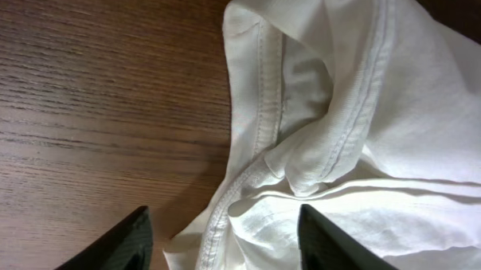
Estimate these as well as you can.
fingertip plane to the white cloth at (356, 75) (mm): 10
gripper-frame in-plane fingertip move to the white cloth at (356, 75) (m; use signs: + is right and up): (0.042, 0.051)
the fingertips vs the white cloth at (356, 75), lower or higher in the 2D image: lower
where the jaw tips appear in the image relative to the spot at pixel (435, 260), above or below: above
